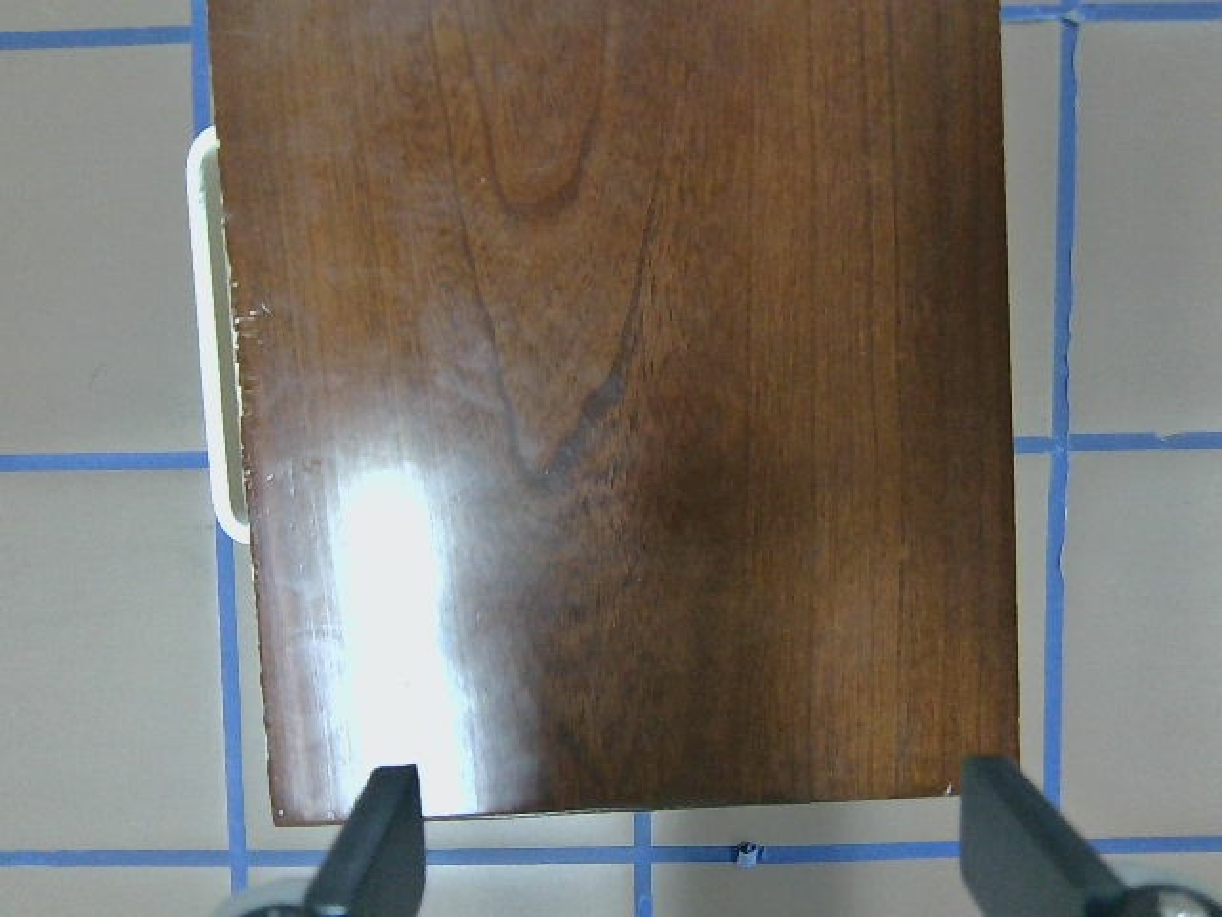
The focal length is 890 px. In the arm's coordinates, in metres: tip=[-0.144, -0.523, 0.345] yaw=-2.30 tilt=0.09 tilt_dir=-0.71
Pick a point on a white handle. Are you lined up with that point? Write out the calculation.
White handle: pixel (210, 325)
Going straight down, the gripper lands at: (657, 619)
Gap right in the picture ~ -0.189 m
Gap up in the picture ~ 0.115 m
Picture right, in the arm's axes = (cos(yaw), sin(yaw)) = (cos(-2.30), sin(-2.30)) = (-0.666, -0.746)
Picture up, in the arm's axes = (-sin(yaw), cos(yaw)) = (0.746, -0.666)
Move = gap right * picture right + gap up * picture up = -0.189 * (-0.666, -0.746) + 0.115 * (0.746, -0.666) = (0.212, 0.064) m
Target = tip + move = (-0.144, -0.523) + (0.212, 0.064) = (0.068, -0.459) m
Distance to move = sqrt(0.212**2 + 0.064**2) = 0.221 m
Lined up (within 0.02 m)? 0.221 >= 0.02, so no
